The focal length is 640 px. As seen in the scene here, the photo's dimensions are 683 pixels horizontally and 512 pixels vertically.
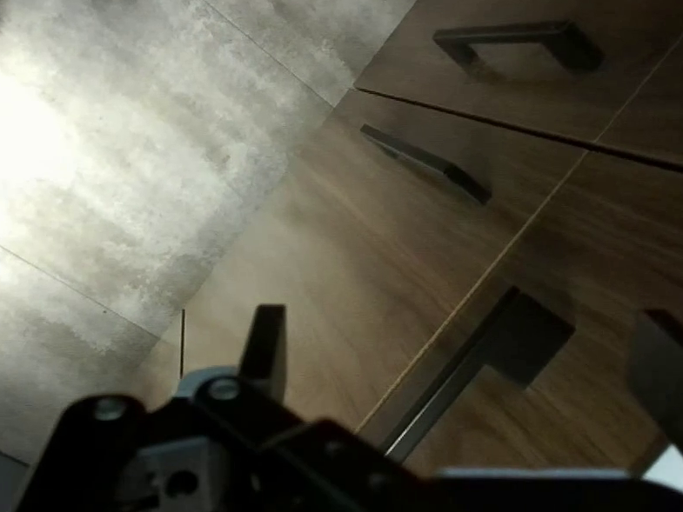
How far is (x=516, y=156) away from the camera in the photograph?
40.8 centimetres

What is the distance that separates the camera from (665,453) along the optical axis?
205 mm

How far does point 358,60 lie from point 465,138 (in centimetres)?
52.4

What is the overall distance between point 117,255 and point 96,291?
0.07 m

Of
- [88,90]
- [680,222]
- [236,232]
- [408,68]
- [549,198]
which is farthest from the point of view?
[236,232]

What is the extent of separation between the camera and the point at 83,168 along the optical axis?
918 millimetres

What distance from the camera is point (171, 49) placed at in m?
0.90

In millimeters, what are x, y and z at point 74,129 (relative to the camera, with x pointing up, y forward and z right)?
(178, 900, -377)

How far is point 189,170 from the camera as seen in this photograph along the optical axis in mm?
953

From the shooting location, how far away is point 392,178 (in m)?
0.55

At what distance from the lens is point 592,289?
0.28 meters

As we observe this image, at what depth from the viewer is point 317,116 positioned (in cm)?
97.2

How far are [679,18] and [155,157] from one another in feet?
2.44

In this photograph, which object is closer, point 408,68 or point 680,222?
point 680,222

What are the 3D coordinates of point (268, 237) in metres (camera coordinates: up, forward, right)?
(0.022, 0.771, -0.088)

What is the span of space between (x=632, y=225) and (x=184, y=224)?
2.568ft

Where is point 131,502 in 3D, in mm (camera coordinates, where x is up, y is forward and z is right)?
(-38, 98, -32)

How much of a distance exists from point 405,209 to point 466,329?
6.73 inches

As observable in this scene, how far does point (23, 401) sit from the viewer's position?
1003 mm

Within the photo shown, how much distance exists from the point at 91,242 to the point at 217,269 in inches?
8.39

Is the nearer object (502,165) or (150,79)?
(502,165)

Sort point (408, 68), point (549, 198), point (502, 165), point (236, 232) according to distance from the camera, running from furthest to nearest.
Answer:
point (236, 232) → point (408, 68) → point (502, 165) → point (549, 198)

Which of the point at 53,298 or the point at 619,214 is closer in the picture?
the point at 619,214
